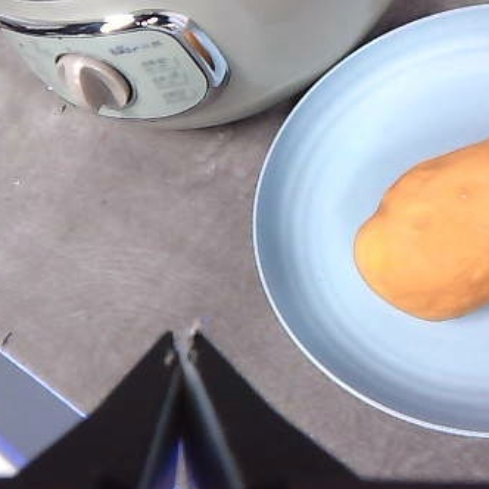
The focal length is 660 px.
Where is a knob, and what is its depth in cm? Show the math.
Location: (93, 83)
Opposite edges: (58, 70), (129, 98)
Span in the image = sqrt((129 - 58)^2 + (98 - 70)^2) = 76 px
Real span ≈ 3.8 cm
Depth = focal length * real span / span in the image = 660 * 3.8 / 76 = 33.0 cm
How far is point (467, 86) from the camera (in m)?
0.330
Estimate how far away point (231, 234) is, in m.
0.360
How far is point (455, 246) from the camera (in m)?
0.253
